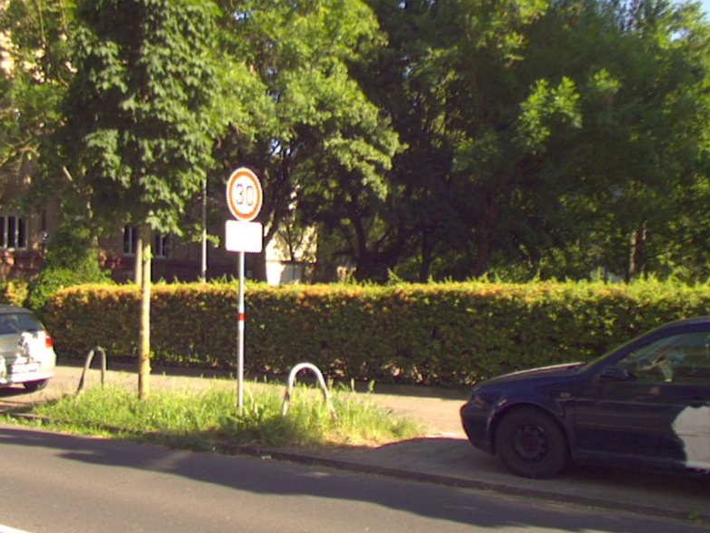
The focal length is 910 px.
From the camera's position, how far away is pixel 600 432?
7.96 meters

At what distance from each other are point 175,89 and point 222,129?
1236 millimetres

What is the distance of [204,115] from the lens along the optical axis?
12078 mm

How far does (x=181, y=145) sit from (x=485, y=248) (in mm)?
26010

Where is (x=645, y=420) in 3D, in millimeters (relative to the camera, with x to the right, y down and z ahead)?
(2271, 1199, 7737)

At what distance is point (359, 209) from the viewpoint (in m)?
33.0

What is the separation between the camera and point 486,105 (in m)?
28.1

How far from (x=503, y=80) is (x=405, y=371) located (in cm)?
1447

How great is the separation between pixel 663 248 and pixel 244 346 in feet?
143

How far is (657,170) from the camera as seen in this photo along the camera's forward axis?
27989mm

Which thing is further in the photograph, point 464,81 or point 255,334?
point 464,81

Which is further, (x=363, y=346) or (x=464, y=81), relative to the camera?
(x=464, y=81)

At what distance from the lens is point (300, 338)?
1529cm

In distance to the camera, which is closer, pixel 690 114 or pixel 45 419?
pixel 45 419

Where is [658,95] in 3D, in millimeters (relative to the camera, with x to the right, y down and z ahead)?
(8897, -4977, 29112)

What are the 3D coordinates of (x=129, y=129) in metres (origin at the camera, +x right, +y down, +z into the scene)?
(-2.85, -1.69, 11.19)

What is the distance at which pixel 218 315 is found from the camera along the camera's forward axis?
16196 mm

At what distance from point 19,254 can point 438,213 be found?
15.7 meters

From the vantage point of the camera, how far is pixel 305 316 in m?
15.2

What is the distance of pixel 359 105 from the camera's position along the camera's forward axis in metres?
25.7

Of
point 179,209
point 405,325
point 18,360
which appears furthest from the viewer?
point 405,325

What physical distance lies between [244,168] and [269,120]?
10044mm

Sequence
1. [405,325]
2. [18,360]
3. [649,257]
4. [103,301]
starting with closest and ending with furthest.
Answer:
[18,360]
[405,325]
[103,301]
[649,257]
